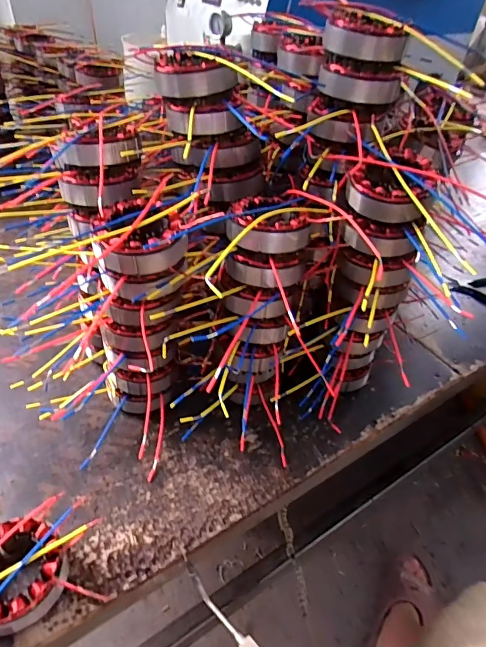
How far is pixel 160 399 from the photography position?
52.3 cm

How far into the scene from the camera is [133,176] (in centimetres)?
46.7

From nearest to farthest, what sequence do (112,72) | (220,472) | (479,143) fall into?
(220,472) < (112,72) < (479,143)

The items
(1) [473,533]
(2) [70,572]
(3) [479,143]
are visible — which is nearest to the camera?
(2) [70,572]

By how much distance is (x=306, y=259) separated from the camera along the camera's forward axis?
0.559 meters

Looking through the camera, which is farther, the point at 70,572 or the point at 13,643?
the point at 70,572

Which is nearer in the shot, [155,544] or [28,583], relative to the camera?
[28,583]

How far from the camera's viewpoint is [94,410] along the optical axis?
540mm

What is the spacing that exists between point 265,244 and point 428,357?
1.191 feet

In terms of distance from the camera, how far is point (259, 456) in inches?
19.92

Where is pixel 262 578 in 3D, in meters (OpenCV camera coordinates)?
(0.035, 0.463, 0.765)

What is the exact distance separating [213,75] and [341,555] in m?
0.951

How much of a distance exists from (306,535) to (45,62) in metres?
1.116

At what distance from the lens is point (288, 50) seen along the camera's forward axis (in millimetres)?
510

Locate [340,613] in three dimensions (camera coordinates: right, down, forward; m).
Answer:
(0.198, 0.590, 0.855)

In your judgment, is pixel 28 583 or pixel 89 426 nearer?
pixel 28 583

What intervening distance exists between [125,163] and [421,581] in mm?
940

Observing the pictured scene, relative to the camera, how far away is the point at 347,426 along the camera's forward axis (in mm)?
554

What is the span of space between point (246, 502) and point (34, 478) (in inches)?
9.25

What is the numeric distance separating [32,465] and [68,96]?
536 millimetres

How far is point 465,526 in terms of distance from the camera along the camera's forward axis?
3.282ft

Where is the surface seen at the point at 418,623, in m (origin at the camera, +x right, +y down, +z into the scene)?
(0.327, 0.561, 0.787)

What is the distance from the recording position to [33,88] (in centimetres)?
94.2
